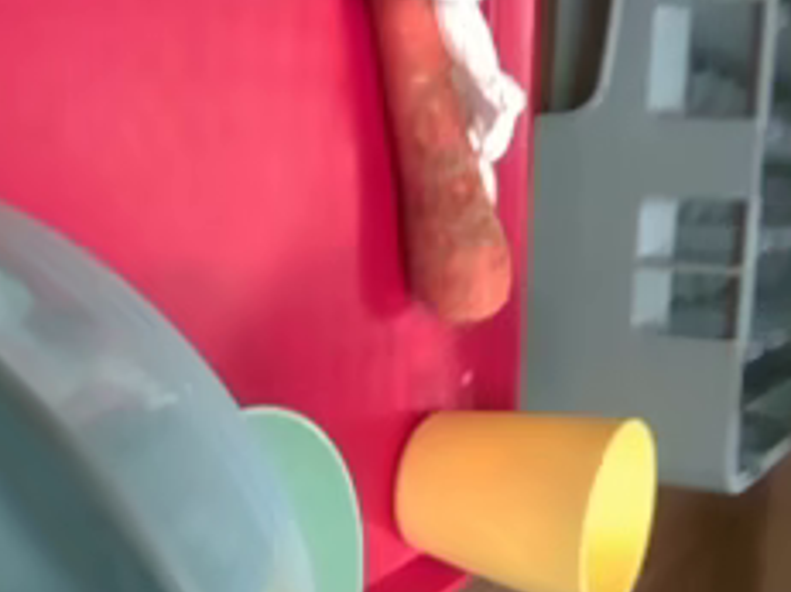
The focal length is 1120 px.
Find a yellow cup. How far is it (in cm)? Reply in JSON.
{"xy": [522, 484], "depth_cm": 38.8}
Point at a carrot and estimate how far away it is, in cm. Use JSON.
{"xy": [453, 230], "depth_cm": 39.3}
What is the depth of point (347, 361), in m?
0.392
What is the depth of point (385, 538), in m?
0.424
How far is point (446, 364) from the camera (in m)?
0.454
